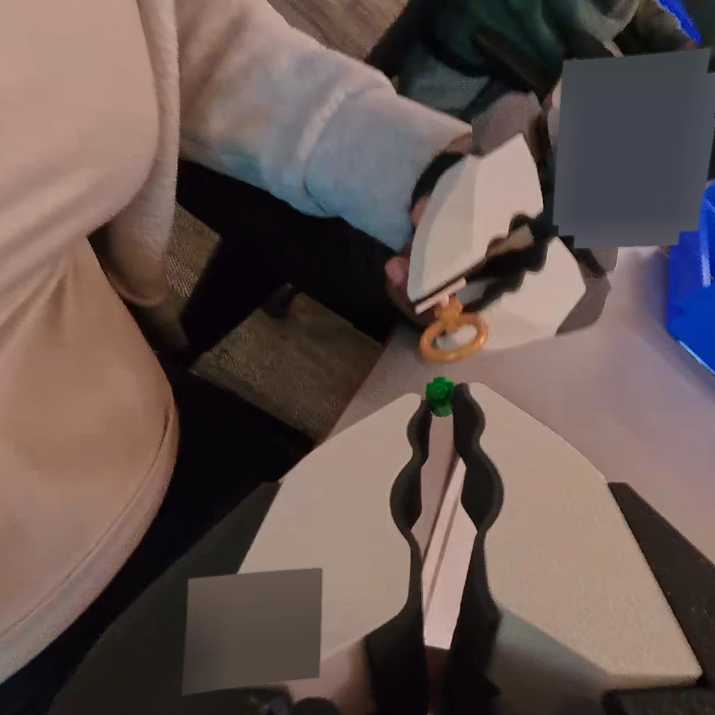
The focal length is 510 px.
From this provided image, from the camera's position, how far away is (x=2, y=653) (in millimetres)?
186

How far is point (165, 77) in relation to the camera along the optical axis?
254mm

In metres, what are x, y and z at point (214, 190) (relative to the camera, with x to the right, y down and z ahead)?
(-0.081, -0.097, 0.356)

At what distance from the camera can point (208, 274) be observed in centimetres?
44.3

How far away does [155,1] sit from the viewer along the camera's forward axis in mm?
237

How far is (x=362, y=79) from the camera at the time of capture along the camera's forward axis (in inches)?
12.15

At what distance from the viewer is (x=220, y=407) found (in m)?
0.35

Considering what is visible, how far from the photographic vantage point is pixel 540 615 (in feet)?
0.20

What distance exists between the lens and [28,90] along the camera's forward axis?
0.584 ft

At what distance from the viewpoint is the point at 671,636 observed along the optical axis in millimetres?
56

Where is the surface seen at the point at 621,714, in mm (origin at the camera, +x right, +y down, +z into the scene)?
(30, 41, 49)

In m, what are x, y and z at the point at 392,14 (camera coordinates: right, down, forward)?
(0.190, -1.417, 2.434)

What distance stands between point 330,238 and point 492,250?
20.5 centimetres

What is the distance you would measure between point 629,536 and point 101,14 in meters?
0.22

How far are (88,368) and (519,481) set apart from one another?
0.20m
